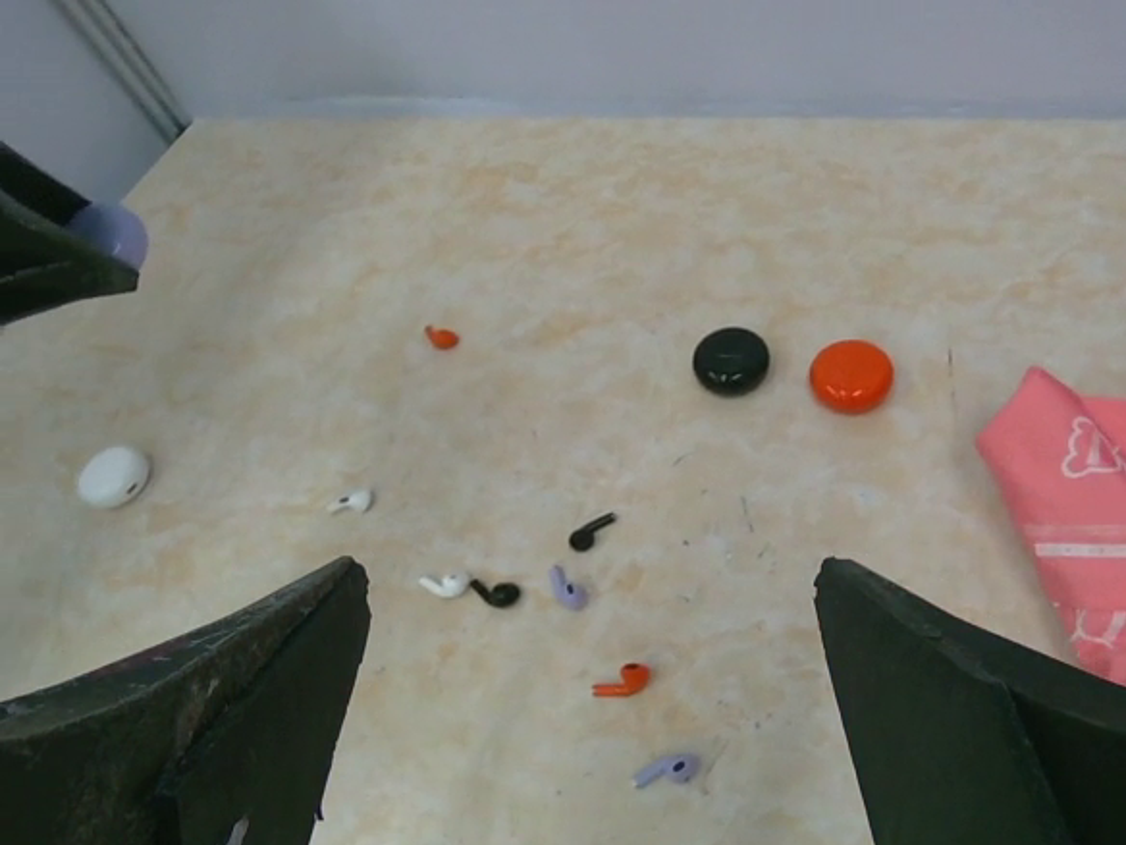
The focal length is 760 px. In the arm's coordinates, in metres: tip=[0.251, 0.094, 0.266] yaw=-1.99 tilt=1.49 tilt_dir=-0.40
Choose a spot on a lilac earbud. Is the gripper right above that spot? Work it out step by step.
Lilac earbud: at (670, 770)
Going straight down, the gripper lands at: (719, 818)
Gap right in the image ≈ -0.022 m
Gap up in the image ≈ 0.022 m
Image right, in the arm's axes = (cos(yaw), sin(yaw)) = (cos(-1.99), sin(-1.99)) = (-0.407, -0.913)
Image up, in the arm's axes = (-sin(yaw), cos(yaw)) = (0.913, -0.407)
Move = gap right × image right + gap up × image up = -0.022 × (-0.407, -0.913) + 0.022 × (0.913, -0.407) = (0.029, 0.011) m
Target = tip + move = (0.251, 0.094) + (0.029, 0.011) = (0.280, 0.105) m
Distance to move = √(0.029² + 0.011²) = 0.031 m
Lined up (within 0.02 m)? 0.031 ≥ 0.02, so no
